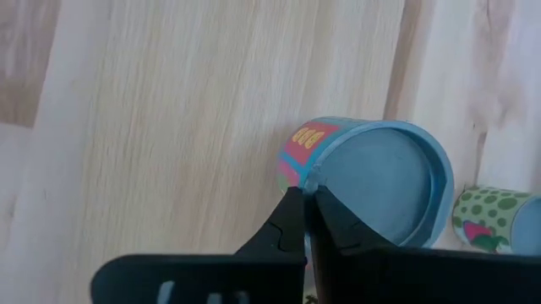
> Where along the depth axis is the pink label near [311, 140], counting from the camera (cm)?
12.9 cm
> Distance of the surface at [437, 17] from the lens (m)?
0.264 m
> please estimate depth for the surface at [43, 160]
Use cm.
20.4 cm
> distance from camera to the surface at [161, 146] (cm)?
21.5 cm
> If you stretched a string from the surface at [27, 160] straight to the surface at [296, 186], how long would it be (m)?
0.212 m
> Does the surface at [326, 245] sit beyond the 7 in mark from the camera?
no
